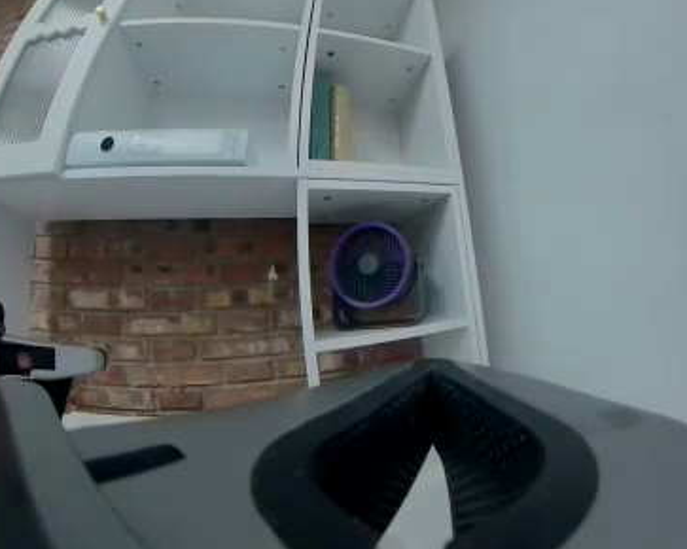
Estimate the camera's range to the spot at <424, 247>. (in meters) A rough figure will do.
about 0.60 meters
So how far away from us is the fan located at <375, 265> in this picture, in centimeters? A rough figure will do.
about 49 centimeters
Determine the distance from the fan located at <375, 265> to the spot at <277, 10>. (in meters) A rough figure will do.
about 0.82 meters
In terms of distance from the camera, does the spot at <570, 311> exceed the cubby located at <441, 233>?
nope
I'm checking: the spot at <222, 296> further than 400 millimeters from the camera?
yep
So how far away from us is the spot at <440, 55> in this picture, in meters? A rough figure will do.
about 0.51 meters
